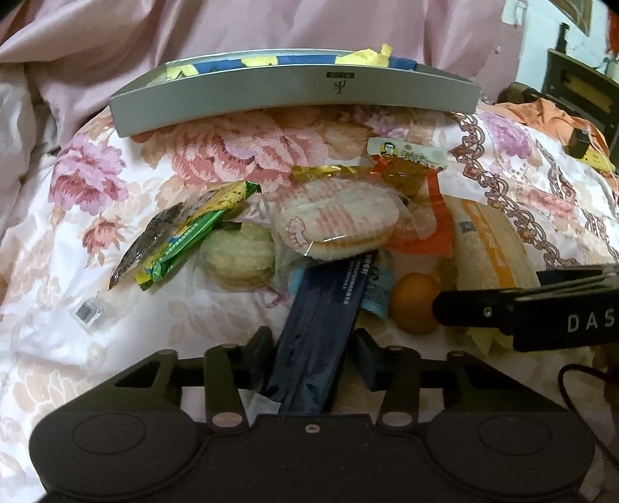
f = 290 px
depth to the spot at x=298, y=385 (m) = 0.118
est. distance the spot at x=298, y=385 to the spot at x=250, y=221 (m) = 0.117
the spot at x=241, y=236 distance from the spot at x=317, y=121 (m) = 0.141
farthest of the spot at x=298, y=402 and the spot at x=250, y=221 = spot at x=250, y=221
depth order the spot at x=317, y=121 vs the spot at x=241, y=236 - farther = spot at x=317, y=121
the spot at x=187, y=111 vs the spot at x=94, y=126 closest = spot at x=187, y=111
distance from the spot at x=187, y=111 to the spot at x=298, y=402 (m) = 0.202
